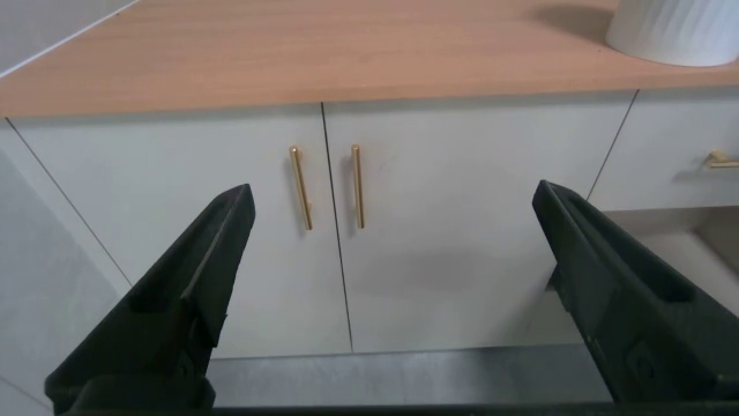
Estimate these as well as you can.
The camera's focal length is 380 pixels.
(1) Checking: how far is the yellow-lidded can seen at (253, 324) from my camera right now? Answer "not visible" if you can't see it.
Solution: not visible
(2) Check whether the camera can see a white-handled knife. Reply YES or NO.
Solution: NO
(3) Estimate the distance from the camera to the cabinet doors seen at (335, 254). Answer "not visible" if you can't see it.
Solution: 64.1 cm
